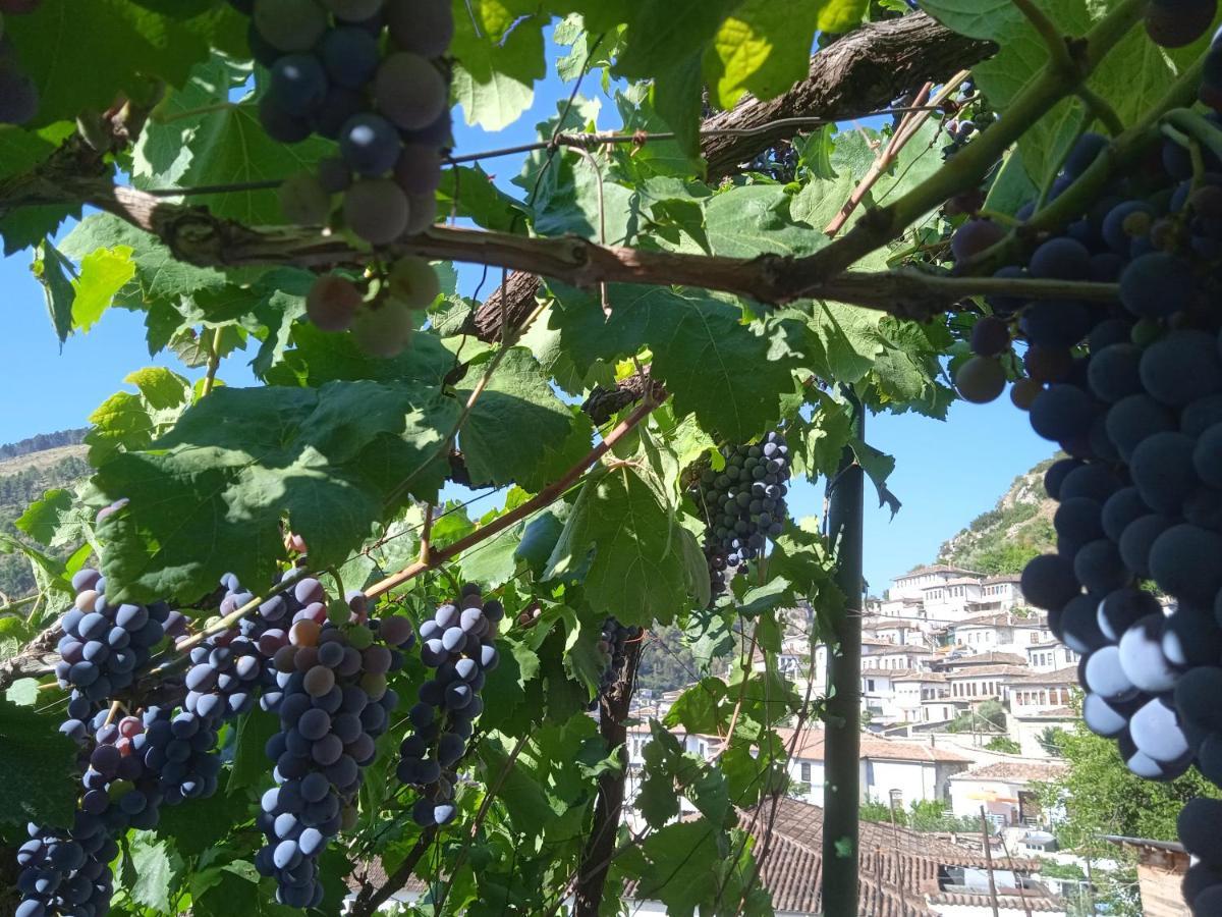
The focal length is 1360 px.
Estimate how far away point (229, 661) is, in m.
0.763
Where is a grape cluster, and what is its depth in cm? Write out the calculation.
Position in the image: (325, 736)
Edge pixels: (283, 903), (359, 594)
Span in the image = √((359 - 283)² + (903 - 594)²) = 318 px
Real span ≈ 17.2 cm
Depth = focal length × real span / span in the image = 1360 × 17.2 / 318 = 73.6 cm
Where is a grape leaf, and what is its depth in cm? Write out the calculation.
Position in the image: (268, 482)
Edge pixels: (106, 538), (453, 414)
Span in the image = √((453 - 106)² + (538 - 414)²) = 368 px
Real span ≈ 16.1 cm
Depth = focal length × real span / span in the image = 1360 × 16.1 / 368 = 59.5 cm
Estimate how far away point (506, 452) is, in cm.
65.8
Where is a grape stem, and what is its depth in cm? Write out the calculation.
Position in the image: (517, 513)
Edge pixels: (371, 597), (656, 406)
Span in the image = √((656 - 371)² + (597 - 406)²) = 343 px
Real span ≈ 19.7 cm
Depth = focal length × real span / span in the image = 1360 × 19.7 / 343 = 78.1 cm
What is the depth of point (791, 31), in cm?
48.4
